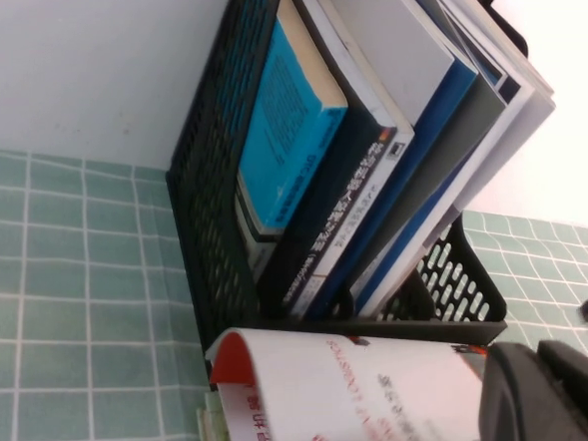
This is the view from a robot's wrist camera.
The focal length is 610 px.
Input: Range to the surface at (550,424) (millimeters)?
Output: 83
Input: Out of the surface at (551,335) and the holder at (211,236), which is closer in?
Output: holder at (211,236)
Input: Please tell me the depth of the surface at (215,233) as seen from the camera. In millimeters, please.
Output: 526
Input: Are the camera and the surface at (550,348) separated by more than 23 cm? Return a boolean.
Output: false
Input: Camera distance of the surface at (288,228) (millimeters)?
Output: 448
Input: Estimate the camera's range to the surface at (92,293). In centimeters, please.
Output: 51.6
